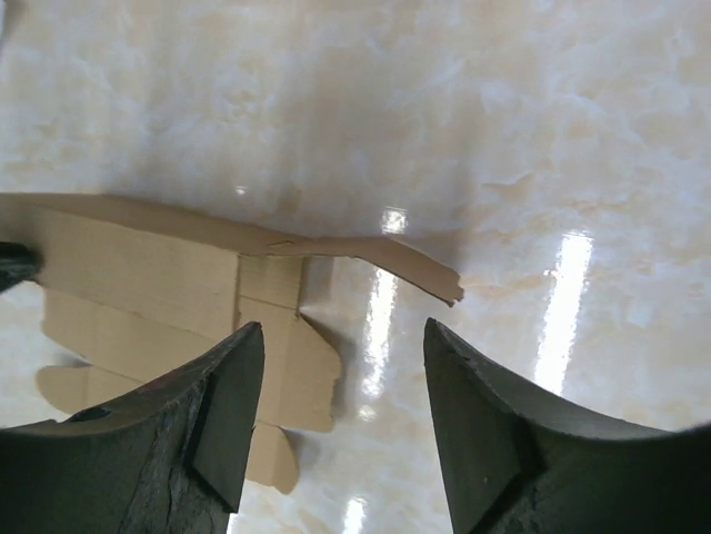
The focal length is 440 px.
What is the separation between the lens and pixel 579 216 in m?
0.247

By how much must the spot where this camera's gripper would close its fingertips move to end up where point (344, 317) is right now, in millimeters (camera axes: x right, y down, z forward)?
(-3, 11, 145)

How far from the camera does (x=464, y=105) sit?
0.256 metres

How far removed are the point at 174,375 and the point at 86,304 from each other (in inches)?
12.19

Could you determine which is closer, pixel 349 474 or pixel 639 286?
pixel 639 286

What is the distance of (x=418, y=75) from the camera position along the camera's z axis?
0.260 metres

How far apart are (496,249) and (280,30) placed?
0.196m

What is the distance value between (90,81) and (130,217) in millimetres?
152

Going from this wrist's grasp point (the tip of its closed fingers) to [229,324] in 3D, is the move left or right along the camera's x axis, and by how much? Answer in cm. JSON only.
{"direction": "left", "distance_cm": 5.9}

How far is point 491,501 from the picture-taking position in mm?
80

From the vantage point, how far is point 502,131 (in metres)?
0.252

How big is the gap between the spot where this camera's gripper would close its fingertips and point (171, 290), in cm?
11.6

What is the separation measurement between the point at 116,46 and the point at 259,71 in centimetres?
11.9

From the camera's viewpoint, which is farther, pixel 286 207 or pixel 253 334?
pixel 286 207

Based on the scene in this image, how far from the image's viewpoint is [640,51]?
22.8cm

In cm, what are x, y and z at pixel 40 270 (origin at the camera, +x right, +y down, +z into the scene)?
(-18.0, 0.0, 24.6)

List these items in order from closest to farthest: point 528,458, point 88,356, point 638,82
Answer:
point 528,458
point 638,82
point 88,356

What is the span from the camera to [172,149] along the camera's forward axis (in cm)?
31.3

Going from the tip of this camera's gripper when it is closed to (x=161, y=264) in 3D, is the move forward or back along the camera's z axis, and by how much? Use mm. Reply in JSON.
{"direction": "forward", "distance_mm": 72}

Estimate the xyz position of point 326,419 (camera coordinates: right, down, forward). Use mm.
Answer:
(-21, 104, 304)

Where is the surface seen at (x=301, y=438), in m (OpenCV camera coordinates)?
(-0.039, 0.122, 0.316)

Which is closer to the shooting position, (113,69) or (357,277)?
(357,277)

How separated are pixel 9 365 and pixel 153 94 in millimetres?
281

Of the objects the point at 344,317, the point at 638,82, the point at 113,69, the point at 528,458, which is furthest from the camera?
the point at 113,69

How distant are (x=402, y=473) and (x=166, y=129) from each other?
0.294m

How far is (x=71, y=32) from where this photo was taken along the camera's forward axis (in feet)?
1.059

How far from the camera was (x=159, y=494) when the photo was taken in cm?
6.6
